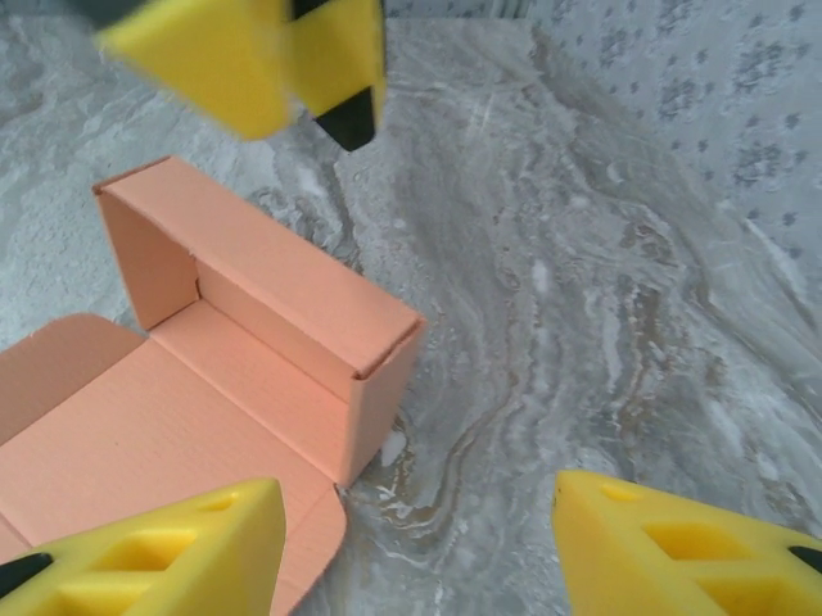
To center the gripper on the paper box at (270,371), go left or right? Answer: Left.
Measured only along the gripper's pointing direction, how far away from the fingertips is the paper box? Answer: 178 millimeters.
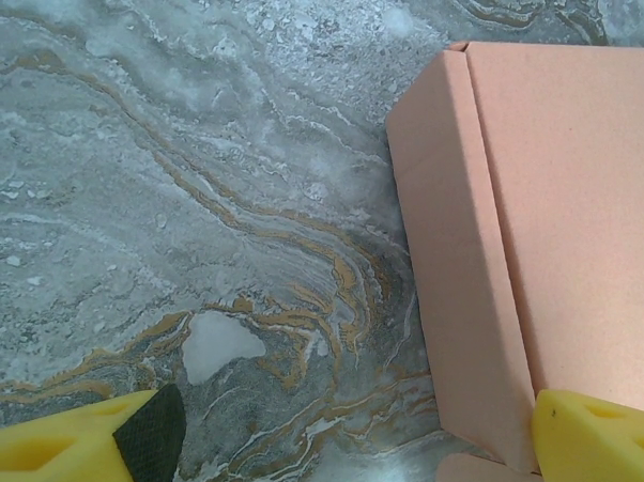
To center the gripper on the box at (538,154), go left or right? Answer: Right.
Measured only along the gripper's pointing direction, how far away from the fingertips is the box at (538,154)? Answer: 36 millimeters.
